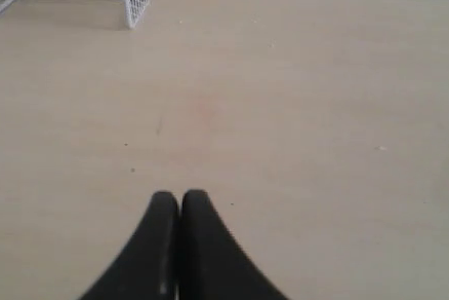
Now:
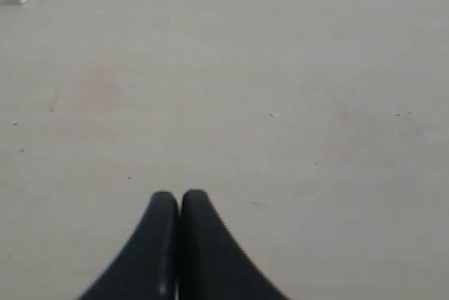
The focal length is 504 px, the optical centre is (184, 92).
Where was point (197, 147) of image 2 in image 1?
[296, 177]
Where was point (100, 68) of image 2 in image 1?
[202, 93]
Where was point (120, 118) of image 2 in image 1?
[221, 144]
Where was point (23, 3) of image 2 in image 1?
[132, 28]
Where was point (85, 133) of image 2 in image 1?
[188, 156]
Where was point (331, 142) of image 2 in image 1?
[440, 180]
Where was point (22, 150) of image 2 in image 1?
[130, 170]
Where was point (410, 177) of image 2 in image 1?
out of view
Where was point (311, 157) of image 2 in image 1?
[417, 195]
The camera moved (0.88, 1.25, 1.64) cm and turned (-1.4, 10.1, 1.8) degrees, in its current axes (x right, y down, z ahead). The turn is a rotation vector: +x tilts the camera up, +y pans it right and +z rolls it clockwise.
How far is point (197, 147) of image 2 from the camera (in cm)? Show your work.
In image 1: (296, 177)
Lens distortion: small
Without the rotation = (296, 177) rotated by (1.4, -10.1, -1.8) degrees = (207, 160)
Shift in y = 160 - 147 = 13 px
Pixels from centre = 160 - 92 = 68 px
Depth = (focal length * move down - pixels from centre * move ahead) / shift = (504 * 1.25 - 68 * 1.64) / 13 = (630 - 111.52) / 13 = 518.48 / 13 = 39.9 cm
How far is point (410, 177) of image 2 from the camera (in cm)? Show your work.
In image 1: out of view, so can't triangulate
Estimated depth ≈ 37.2 cm
